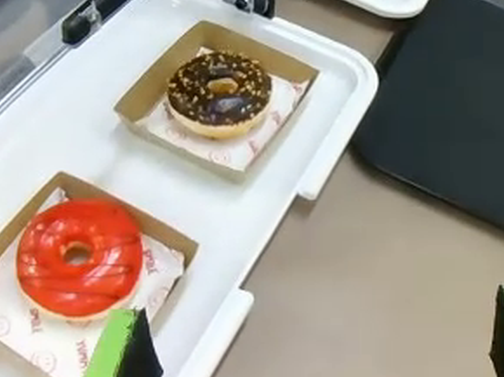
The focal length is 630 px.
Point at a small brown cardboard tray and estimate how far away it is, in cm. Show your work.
Position in the image: (139, 101)
Edges: (153, 64), (283, 130)
Apparent span = sqrt((283 - 153)^2 + (130 - 64)^2) = 146 px
True span: about 13.1 cm
Depth = focal length * true span / apparent span = 630 * 13.1 / 146 = 56.5 cm
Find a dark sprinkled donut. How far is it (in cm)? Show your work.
Position in the image: (221, 89)
Edges: (167, 89), (270, 89)
Apparent span = 270 - 167 = 103 px
True span: about 9.0 cm
Depth = focal length * true span / apparent span = 630 * 9.0 / 103 = 55.0 cm
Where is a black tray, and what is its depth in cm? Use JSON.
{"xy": [494, 110], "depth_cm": 61.1}
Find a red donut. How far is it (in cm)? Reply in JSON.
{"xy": [82, 245], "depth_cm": 42.1}
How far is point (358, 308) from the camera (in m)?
0.460
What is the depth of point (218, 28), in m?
0.587
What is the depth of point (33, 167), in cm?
48.9
